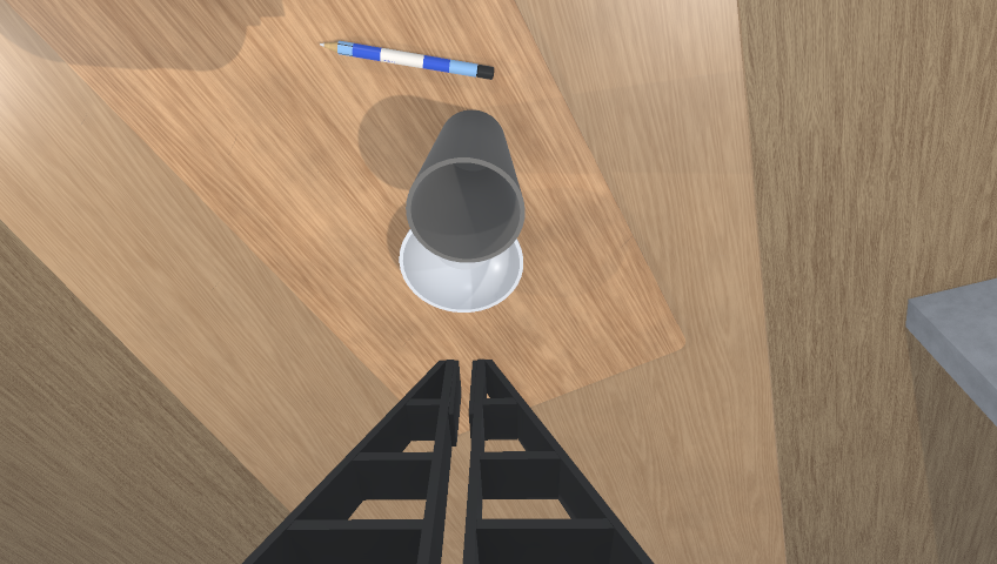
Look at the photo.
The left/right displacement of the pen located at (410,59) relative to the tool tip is 0.057 m to the left.
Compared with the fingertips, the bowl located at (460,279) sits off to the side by 0.031 m to the left.
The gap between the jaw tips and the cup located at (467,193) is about 0.305 m.
